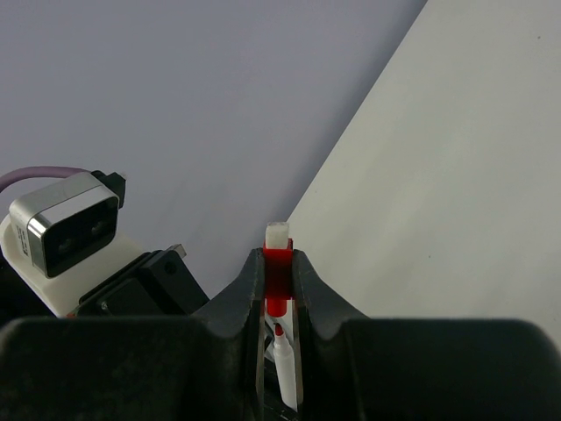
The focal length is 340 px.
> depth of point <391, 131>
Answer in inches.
22.3 in.
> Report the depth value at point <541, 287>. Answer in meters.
0.314 m.
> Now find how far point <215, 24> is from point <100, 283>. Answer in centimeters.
48.6 cm.
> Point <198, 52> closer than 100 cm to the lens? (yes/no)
Yes.
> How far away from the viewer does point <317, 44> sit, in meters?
0.621 m.
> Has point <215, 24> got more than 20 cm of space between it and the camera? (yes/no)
Yes.
